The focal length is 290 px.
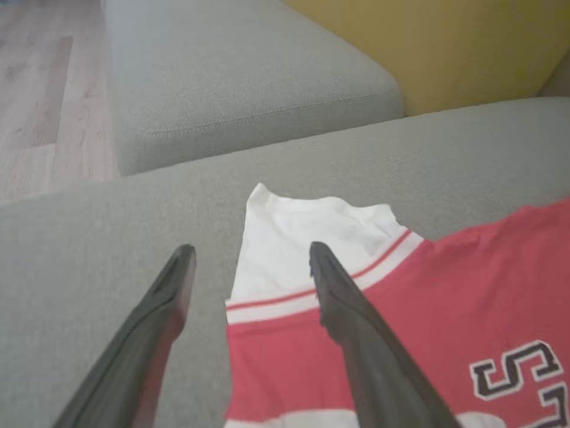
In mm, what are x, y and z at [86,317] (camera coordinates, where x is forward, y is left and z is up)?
(194, 146, -76)

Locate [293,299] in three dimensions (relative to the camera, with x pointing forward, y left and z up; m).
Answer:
(0.212, -0.006, -0.063)

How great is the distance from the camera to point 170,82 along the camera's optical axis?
49.7 cm

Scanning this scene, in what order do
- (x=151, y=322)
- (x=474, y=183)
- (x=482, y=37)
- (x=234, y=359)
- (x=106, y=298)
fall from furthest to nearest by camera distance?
1. (x=482, y=37)
2. (x=474, y=183)
3. (x=106, y=298)
4. (x=234, y=359)
5. (x=151, y=322)

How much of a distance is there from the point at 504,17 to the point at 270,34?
429 mm

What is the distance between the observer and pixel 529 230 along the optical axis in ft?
0.902

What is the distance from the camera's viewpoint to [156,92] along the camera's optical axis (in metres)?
0.483

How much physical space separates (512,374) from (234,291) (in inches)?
7.61

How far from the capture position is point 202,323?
0.197m

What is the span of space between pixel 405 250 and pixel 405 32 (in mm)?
577

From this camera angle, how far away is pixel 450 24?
0.547m

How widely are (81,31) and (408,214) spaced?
2.363 m

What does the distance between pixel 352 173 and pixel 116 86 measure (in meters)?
0.489

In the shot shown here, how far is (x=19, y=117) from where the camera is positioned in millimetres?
1025

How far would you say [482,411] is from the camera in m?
0.179

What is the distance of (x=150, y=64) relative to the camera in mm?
547

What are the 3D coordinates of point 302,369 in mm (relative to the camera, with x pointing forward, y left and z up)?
(184, -11, -100)

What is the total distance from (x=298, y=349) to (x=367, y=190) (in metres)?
0.176

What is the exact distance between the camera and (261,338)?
0.194m

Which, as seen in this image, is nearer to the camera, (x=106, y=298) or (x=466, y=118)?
(x=106, y=298)

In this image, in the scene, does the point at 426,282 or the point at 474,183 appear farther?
the point at 474,183

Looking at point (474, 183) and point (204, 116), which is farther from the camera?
point (204, 116)

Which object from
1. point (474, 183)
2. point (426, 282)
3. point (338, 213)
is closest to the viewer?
point (426, 282)
